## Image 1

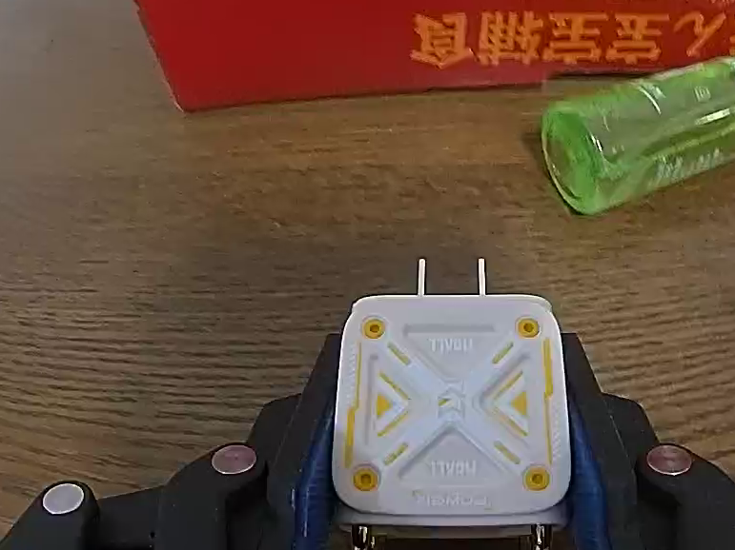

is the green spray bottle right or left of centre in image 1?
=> right
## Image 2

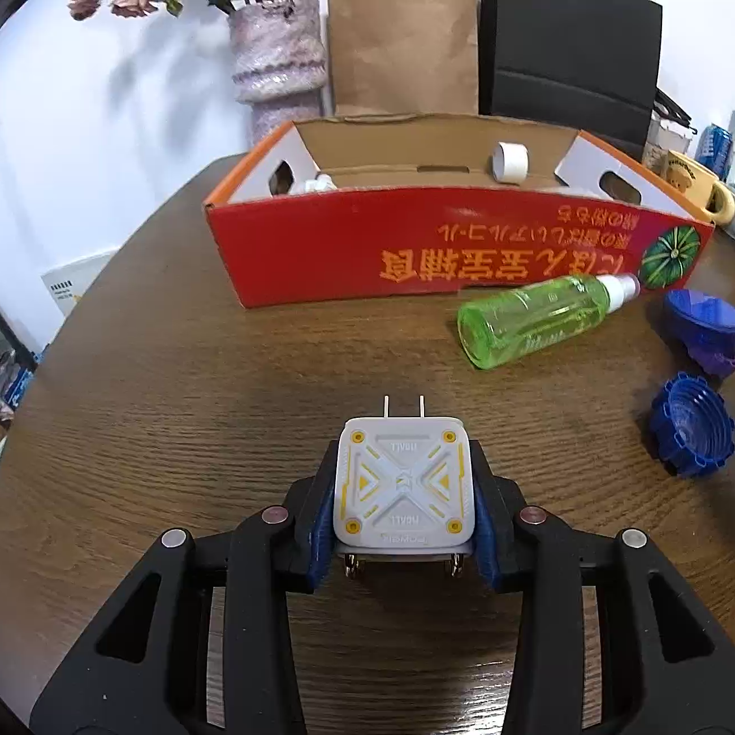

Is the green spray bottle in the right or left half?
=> right
